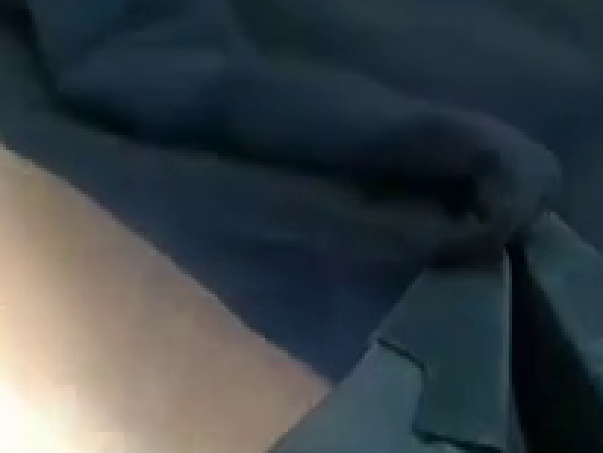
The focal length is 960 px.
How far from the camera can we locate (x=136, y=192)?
0.464 ft

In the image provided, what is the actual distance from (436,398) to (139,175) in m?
0.084

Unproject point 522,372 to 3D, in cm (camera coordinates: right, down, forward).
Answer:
(2.0, 1.3, 8.8)

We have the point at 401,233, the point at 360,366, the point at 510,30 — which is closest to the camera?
the point at 360,366

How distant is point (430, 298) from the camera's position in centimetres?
8.2

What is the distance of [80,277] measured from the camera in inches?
5.68

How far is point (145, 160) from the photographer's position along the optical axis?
143 mm

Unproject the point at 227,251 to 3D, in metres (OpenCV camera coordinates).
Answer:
(-0.010, 0.003, 0.141)

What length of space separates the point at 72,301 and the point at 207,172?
2.7 centimetres

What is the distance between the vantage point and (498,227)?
0.100 metres

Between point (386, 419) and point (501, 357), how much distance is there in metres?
0.013

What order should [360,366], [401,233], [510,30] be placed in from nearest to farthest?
[360,366], [401,233], [510,30]

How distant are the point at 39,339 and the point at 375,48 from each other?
0.079 m

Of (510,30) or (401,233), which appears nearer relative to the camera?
(401,233)

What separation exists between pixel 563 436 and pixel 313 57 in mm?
106

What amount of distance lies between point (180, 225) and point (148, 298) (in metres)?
0.013

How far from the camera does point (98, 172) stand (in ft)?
0.469

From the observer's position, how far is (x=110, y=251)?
148mm

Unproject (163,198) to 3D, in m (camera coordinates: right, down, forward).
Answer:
(-0.020, -0.004, 0.141)

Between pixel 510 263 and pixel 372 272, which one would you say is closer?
pixel 510 263

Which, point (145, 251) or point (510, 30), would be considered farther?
point (510, 30)

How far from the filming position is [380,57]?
0.176 m

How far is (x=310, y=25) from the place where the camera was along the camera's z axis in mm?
174
